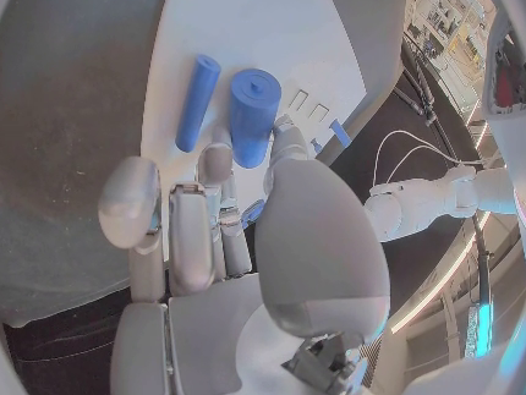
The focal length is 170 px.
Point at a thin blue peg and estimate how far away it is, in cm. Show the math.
Position in the image: (197, 103)
Opposite edges: (185, 101), (207, 107)
Span in pixels = √((207 - 185)² + (107 - 101)²) = 23 px
Physical span ≈ 1.2 cm
Depth = focal length · physical span / span in pixels = 170 · 1.2 / 23 = 8.9 cm
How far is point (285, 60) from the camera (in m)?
0.12
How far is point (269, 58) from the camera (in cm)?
10.9
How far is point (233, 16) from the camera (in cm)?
7.3
